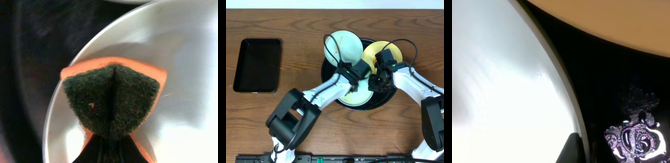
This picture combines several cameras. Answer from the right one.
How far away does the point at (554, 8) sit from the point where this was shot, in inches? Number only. 3.0
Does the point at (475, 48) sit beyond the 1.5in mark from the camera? Yes
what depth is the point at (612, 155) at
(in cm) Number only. 7.3
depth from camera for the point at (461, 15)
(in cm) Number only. 9.1
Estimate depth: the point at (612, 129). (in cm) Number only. 9.6
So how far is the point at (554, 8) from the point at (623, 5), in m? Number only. 0.022
